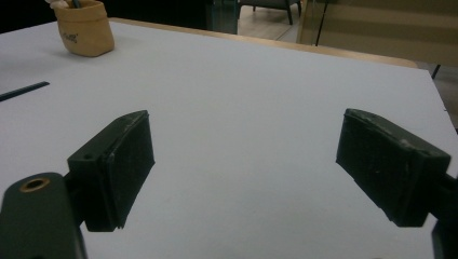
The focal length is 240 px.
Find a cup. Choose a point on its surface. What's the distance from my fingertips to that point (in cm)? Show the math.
Where the fingertips would meet: at (247, 147), depth ≈ 11.2 cm
Cup: at (85, 27), depth ≈ 37.4 cm
Forward = object depth - fingertip depth = 37.4 - 11.2 = 26.2 cm
Right of the fingertips ≈ -23.8 cm
Down from the fingertips ≈ -17.4 cm
Total distance = sqrt(forward^2 + right^2 + down^2) = sqrt(26.2^2 + (-23.8)^2 + (-17.4)^2) = 39.4 cm
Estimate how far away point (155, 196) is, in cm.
17.8
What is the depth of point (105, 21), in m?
0.39
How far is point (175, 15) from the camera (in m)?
1.45
